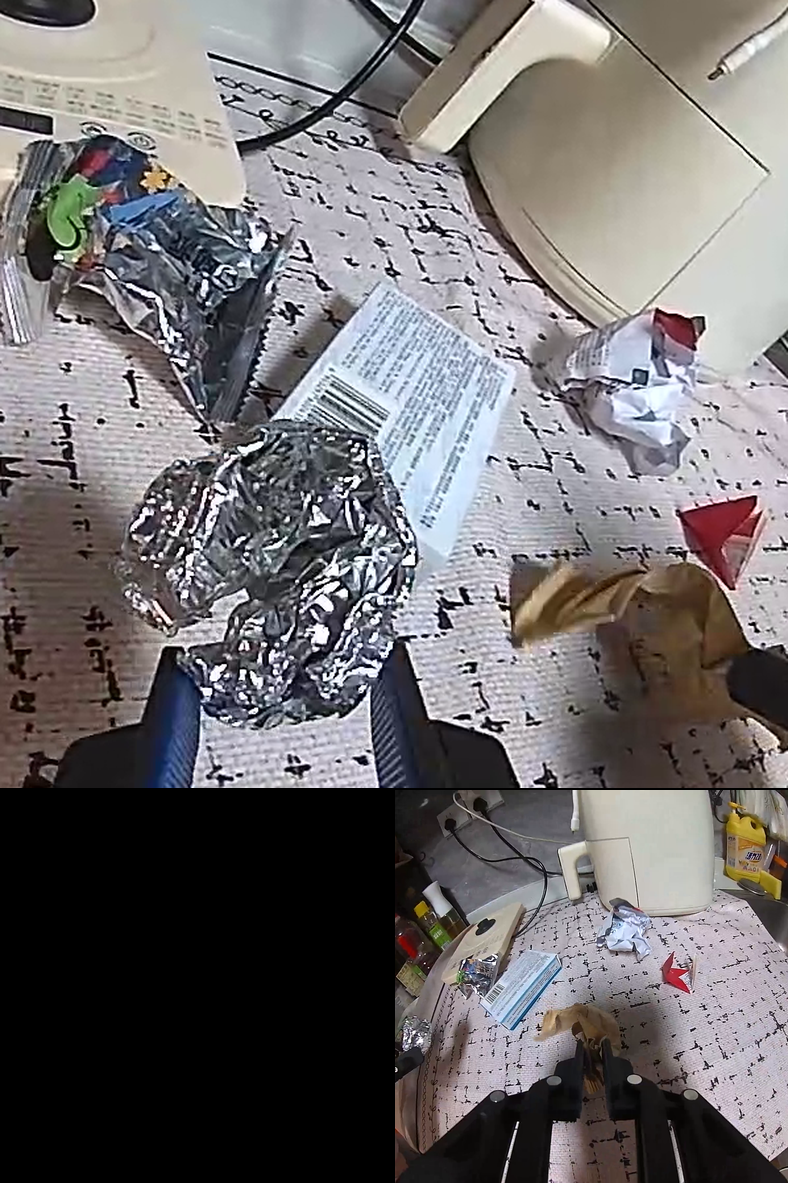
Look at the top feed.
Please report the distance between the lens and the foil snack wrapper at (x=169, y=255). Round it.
approx. 10 inches

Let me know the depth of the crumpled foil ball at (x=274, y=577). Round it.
approx. 4 inches

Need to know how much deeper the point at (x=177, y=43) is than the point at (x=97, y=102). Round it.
approx. 3 inches

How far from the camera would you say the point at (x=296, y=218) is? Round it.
approx. 14 inches

